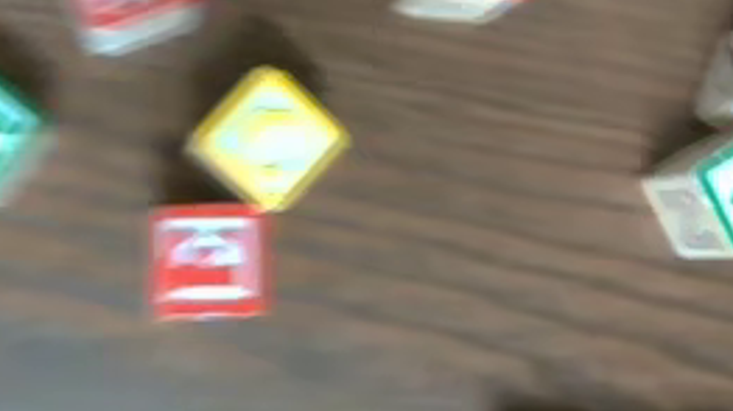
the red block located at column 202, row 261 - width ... 3.2 centimeters
